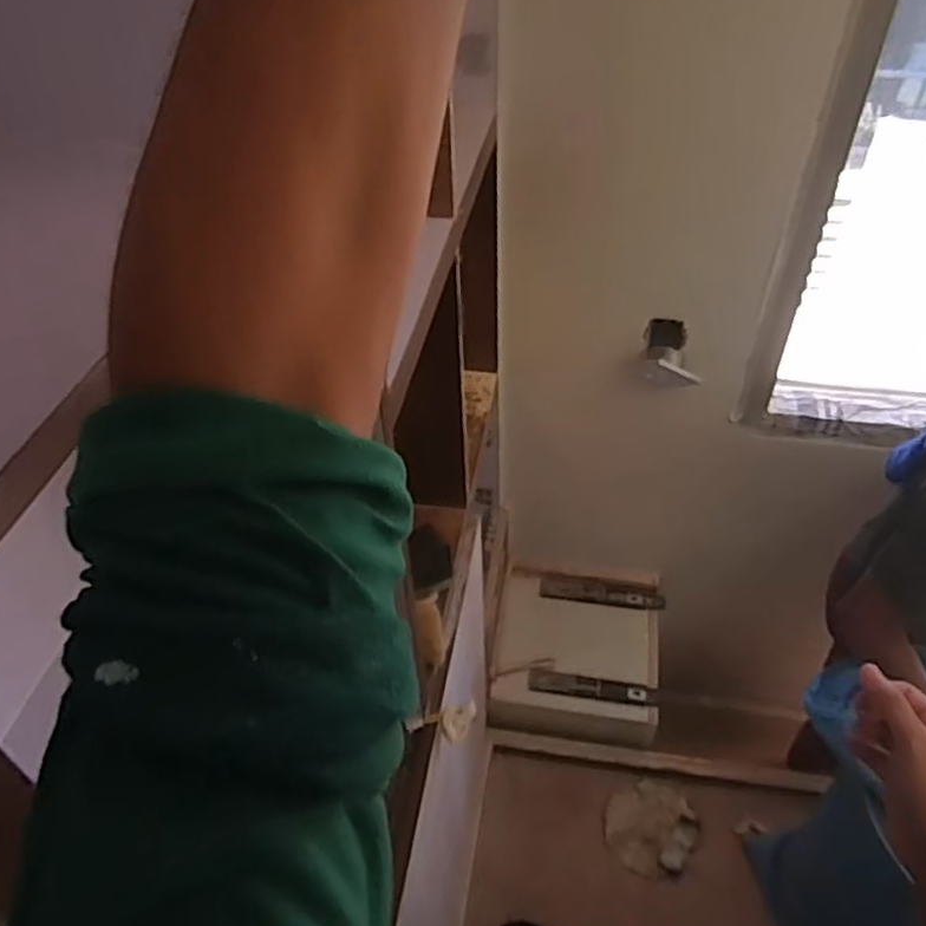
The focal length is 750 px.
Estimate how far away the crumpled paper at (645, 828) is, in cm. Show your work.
Edges: (650, 779), (650, 878)
Actual size ~ 19.6 cm
Apparent size = 878 - 779 = 99 px
Depth = focal length * actual size / apparent size = 750 * 19.6 / 99 = 148.5 cm
